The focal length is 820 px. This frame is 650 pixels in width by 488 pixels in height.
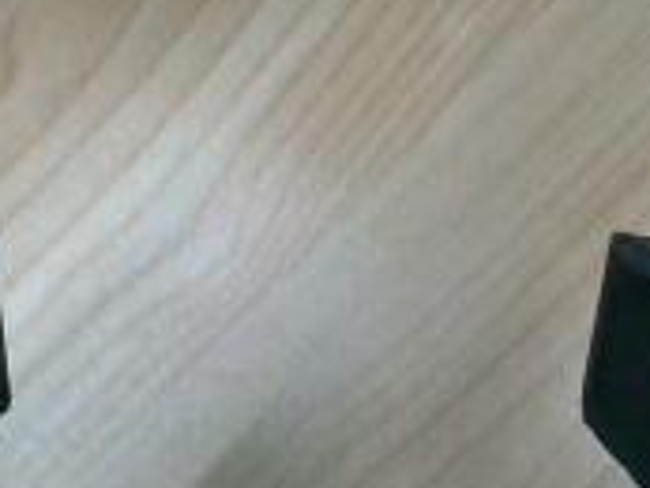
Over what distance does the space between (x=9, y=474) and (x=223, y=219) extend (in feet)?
0.185

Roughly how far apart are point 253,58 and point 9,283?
62 millimetres

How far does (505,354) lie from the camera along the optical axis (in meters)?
0.129

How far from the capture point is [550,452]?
122mm

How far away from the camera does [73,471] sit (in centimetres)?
12.7

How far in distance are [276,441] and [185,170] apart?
0.053 meters

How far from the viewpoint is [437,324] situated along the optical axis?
13.2 centimetres

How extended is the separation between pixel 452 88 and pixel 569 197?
2.9 centimetres

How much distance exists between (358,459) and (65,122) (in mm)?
86

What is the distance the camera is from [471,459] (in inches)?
4.81

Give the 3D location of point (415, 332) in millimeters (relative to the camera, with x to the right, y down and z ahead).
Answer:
(14, 14, 132)

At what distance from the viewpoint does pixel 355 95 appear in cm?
15.2

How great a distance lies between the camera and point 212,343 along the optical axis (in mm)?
134

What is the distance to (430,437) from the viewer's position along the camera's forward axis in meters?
0.124

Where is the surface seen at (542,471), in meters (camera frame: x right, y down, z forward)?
(0.032, 0.033, 0.121)

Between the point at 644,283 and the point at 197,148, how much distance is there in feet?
0.276

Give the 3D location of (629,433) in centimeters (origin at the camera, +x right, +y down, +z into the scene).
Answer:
(3.5, 2.2, 9.8)

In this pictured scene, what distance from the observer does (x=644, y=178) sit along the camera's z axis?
5.49 inches
